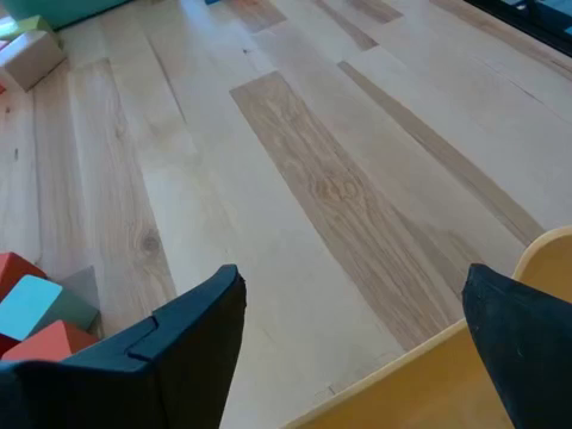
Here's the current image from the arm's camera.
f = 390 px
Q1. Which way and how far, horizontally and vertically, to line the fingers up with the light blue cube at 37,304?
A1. left: 152 millimeters; down: 51 millimeters

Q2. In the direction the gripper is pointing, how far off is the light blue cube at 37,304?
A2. 69 millimeters

